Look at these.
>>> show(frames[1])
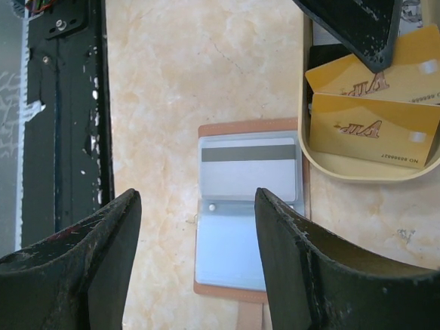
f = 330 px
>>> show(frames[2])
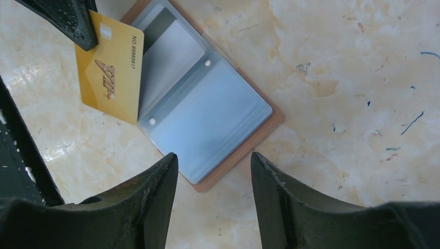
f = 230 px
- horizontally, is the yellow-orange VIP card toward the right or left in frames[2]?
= left
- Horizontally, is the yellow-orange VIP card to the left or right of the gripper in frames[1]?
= right
